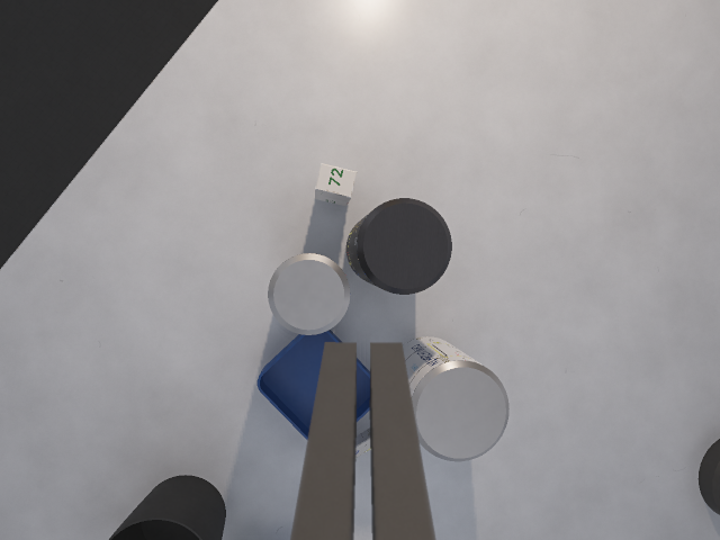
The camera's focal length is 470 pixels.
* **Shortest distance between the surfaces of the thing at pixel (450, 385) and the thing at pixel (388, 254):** 2 inches
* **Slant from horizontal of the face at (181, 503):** 86 degrees
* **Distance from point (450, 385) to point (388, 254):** 4 inches
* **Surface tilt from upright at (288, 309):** 90 degrees
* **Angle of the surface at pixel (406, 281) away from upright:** 90 degrees
